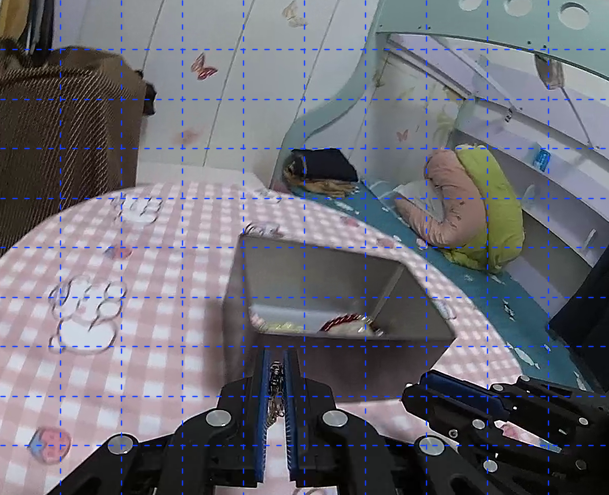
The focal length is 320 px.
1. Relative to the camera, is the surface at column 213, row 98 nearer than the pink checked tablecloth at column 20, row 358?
nope
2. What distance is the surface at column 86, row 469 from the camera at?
about 44 mm
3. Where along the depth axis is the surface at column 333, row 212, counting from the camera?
about 507 mm
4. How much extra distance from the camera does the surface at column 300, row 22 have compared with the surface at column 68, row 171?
about 685 mm
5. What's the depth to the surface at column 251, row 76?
about 1329 mm
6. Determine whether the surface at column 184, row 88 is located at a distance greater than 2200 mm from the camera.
nope
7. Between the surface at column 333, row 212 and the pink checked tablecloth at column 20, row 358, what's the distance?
about 458 mm
